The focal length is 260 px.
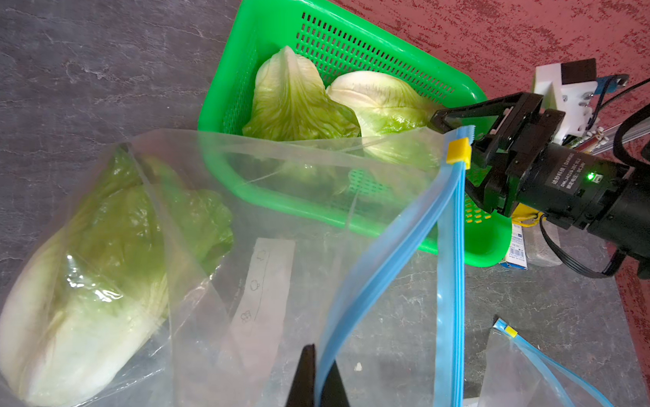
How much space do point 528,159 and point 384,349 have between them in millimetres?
250

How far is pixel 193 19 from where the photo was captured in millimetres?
367

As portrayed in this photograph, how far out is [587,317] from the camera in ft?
1.615

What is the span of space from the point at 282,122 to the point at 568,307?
1.926 ft

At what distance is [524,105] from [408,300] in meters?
0.248

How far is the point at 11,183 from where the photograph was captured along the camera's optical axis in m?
0.237

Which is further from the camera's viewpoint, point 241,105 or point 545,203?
point 241,105

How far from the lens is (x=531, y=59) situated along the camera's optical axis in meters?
0.506

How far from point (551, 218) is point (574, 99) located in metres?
0.123

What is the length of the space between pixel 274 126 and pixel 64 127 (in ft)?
0.738

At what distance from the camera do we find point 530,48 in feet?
1.595

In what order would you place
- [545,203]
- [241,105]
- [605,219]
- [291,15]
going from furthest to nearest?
1. [291,15]
2. [241,105]
3. [545,203]
4. [605,219]

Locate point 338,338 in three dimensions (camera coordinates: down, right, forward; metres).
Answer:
(0.039, 0.004, 0.079)

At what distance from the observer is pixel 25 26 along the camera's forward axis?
282mm

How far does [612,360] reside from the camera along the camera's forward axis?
0.482m

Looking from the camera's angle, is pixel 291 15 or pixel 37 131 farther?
pixel 291 15

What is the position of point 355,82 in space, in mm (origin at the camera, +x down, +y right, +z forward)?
(-140, 36, 328)

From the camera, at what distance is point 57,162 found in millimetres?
256

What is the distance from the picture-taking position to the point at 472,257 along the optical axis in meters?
0.296

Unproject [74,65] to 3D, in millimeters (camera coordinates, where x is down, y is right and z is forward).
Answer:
(-147, -286, 290)

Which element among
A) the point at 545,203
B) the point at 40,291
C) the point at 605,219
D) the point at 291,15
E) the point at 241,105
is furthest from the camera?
the point at 291,15

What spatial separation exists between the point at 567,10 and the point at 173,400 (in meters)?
0.718

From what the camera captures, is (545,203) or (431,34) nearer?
(545,203)
